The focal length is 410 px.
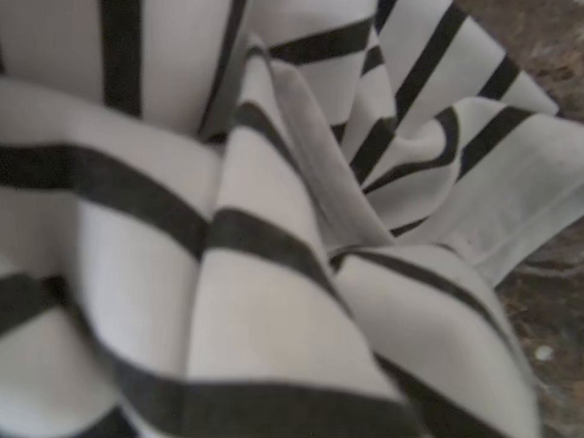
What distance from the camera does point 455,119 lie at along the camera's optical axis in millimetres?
119

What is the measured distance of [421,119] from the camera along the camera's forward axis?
0.126 m

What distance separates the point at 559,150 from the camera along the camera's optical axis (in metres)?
0.114

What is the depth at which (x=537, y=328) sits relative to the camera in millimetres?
125

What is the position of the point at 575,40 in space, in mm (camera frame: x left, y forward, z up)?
(-71, 129, 43)

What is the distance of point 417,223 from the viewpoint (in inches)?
4.65

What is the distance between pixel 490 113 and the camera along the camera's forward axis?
0.121 m

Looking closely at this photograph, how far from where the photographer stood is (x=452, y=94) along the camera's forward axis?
0.413 feet

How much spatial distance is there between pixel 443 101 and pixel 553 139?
0.087 ft

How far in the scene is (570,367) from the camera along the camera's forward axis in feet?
0.407

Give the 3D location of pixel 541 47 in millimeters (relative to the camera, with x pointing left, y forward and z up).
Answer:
(-63, 129, 42)

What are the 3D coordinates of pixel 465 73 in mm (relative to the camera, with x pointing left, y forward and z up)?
(-44, 126, 36)

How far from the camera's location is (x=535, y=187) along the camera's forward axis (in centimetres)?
11.6
